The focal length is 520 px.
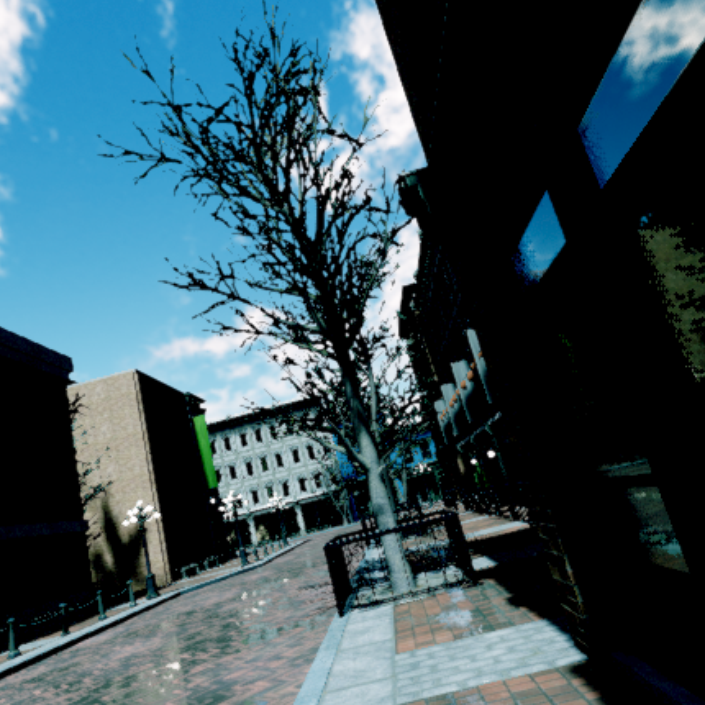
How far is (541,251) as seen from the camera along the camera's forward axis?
11.9ft

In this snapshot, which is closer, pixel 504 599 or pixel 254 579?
pixel 504 599

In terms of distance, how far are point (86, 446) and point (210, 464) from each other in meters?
8.84

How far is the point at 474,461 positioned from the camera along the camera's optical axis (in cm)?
2812

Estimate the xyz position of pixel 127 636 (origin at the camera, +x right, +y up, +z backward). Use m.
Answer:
(-5.26, -6.65, -11.60)

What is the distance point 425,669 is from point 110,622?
13.3m

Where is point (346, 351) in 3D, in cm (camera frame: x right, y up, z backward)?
(-12, -3, -936)

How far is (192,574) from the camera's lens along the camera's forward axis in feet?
95.5

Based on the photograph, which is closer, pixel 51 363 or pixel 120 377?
pixel 51 363

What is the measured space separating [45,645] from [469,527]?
12335 millimetres

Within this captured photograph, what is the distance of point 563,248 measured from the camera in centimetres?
310

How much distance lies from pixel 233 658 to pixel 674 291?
7217mm

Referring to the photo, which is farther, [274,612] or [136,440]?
[136,440]

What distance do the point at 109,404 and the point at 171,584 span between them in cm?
1057

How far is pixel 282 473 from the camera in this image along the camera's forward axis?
52.9 metres

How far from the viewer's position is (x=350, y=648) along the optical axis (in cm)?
555

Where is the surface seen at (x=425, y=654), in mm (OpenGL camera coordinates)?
(674, -2838, -4711)

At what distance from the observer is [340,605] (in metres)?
7.28

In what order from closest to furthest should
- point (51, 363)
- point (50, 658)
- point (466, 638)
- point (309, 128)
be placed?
point (466, 638), point (309, 128), point (50, 658), point (51, 363)

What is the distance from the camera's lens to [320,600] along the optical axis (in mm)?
10057

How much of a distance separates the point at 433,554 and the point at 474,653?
7.75 metres

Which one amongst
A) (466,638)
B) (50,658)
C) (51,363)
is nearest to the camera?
(466,638)

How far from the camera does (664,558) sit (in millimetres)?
3084
